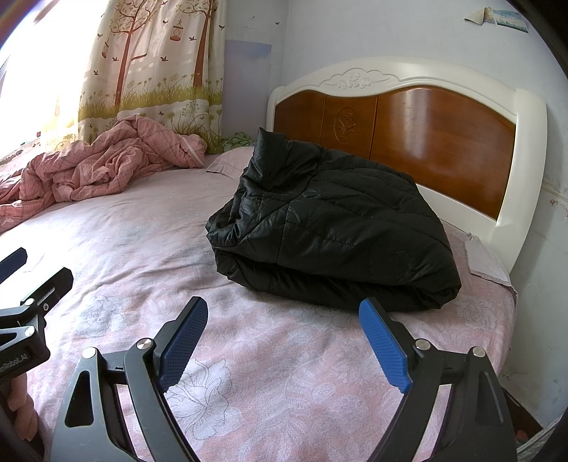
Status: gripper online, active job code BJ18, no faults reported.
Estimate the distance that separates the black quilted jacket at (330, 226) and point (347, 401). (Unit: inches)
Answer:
5.5 inches
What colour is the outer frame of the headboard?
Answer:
The outer frame of the headboard is white.
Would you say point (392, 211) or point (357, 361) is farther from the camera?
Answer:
point (392, 211)
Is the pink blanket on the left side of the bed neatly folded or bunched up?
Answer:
The pink blanket is bunched up.
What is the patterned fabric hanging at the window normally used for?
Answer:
It is a curtain, used to block light and give privacy.
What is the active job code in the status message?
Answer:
BJ18
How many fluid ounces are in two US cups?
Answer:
16 fluid ounces
